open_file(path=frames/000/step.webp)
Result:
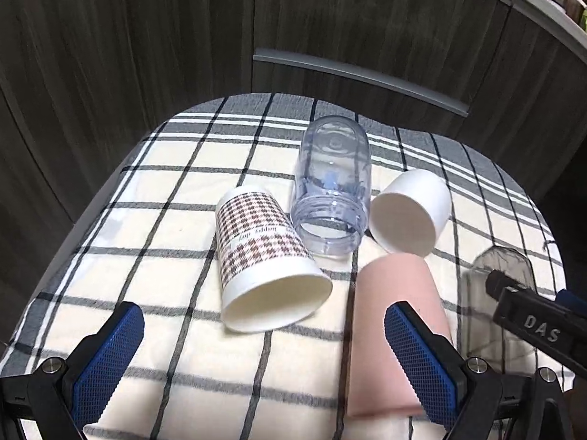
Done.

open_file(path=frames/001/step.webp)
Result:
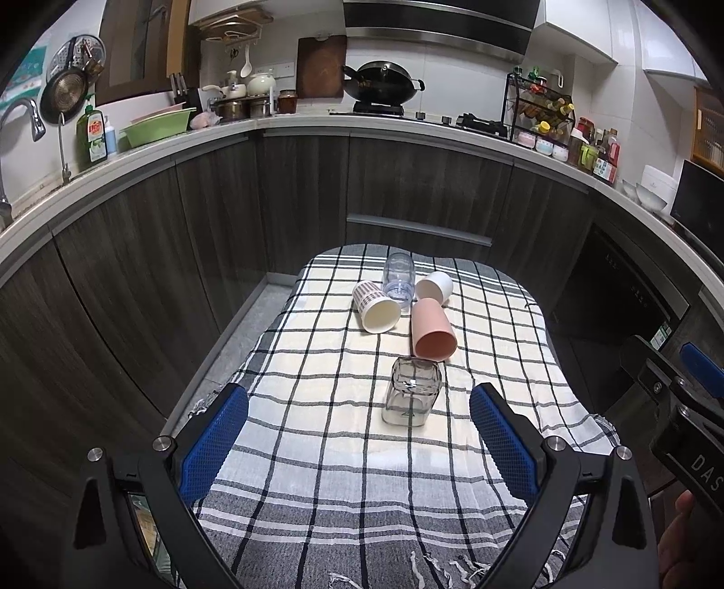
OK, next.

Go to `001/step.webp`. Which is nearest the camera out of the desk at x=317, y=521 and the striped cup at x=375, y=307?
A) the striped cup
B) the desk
B)

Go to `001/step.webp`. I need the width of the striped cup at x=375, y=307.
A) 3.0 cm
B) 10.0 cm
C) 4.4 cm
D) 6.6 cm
D)

